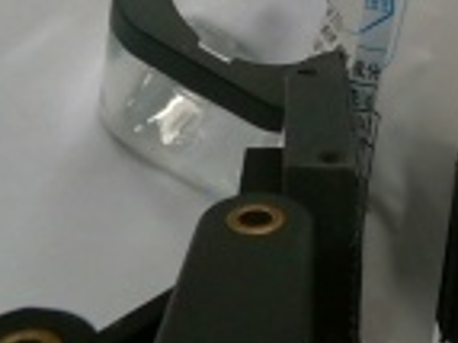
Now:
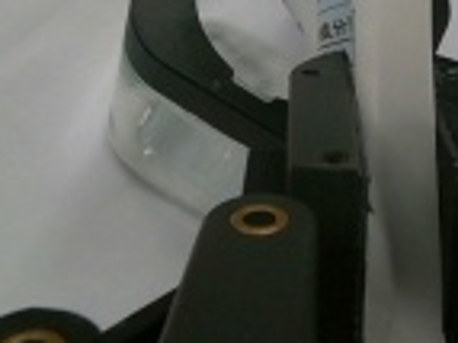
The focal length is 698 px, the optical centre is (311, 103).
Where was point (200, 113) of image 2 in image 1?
[175, 76]
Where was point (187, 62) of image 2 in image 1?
[162, 29]
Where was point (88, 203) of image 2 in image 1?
[84, 171]
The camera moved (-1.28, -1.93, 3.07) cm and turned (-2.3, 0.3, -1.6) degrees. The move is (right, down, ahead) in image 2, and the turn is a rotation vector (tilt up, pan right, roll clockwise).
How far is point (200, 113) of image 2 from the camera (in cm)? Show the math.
Same point in image 1: (175, 76)
Lens distortion: small
Corrected for the turn = (175, 76) rotated by (2.3, -0.3, 1.6) degrees = (172, 44)
Parallax in y = 44 - 113 = -69 px
Pixels from centre = 44 - 103 = -59 px
Depth = (focal length * move down - pixels from centre * move ahead) / parallax = (698 * (-1.93) - (-59) * 3.07) / (-69) = (-1347.14 - (-181.13)) / (-69) = -1166.01 / (-69) = 16.9 cm
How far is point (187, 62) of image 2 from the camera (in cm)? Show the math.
Same point in image 1: (162, 29)
Lens distortion: small
Corrected for the turn = (162, 29) rotated by (2.3, -0.3, 1.6) degrees = (160, -4)
Parallax in y = -4 - 62 = -66 px
Pixels from centre = -4 - 103 = -107 px
Depth = (focal length * move down - pixels from centre * move ahead) / parallax = (698 * (-1.93) - (-107) * 3.07) / (-66) = (-1347.14 - (-328.49)) / (-66) = -1018.65 / (-66) = 15.4 cm
